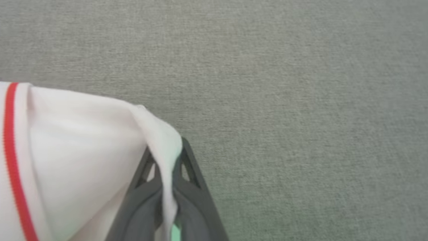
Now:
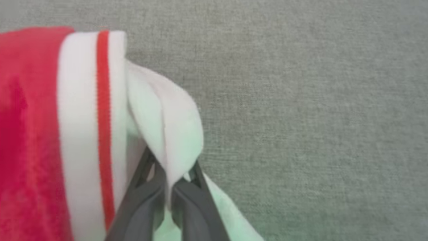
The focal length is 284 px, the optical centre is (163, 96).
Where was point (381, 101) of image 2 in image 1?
[206, 38]
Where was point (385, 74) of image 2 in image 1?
[213, 22]
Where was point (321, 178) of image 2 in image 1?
[153, 87]
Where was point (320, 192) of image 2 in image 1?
[150, 95]
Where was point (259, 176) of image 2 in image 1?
[108, 89]
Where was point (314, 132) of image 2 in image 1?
[152, 60]
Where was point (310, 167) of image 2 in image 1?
[145, 81]
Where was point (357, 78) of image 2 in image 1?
[191, 26]
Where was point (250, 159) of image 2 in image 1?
[104, 80]
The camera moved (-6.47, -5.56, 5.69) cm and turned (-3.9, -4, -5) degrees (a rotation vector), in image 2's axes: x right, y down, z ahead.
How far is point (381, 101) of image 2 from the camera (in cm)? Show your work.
In image 1: (206, 38)
Lens distortion: small
Without the rotation = (206, 38) rotated by (3.9, 4, 5) degrees = (233, 22)
Disparity in x = 233 - 381 = -148 px
Pixels from centre = 233 - 163 = 70 px
Depth = (focal length * move right - pixels from centre * move ahead) / disparity = (284 * (-6.47) - 70 * 5.69) / (-148) = (-1837.48 - 398.3) / (-148) = -2235.78 / (-148) = 15.1 cm
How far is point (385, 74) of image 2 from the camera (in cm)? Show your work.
In image 1: (213, 22)
Lens distortion: too large to triangulate
Estimated depth ~ 15.6 cm
